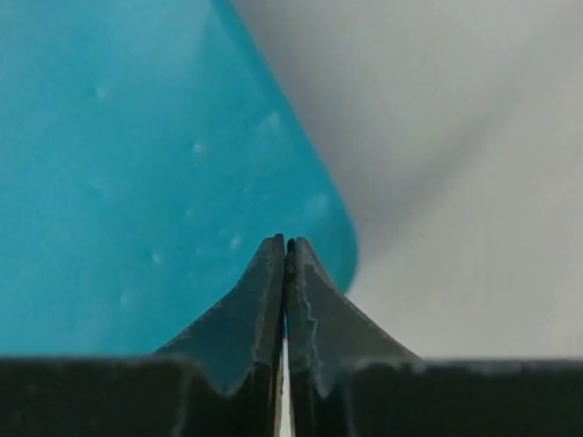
does the spot at pixel (6, 330) sit closer to the lens than the spot at pixel (170, 380) does
no
The spot at pixel (132, 235) — depth?
18.5 cm
The spot at pixel (107, 224) vs the spot at pixel (271, 51): is the first one nearer the camera?
yes
Please estimate how far the spot at pixel (271, 51) lies from the spot at pixel (113, 179).
9.5 cm
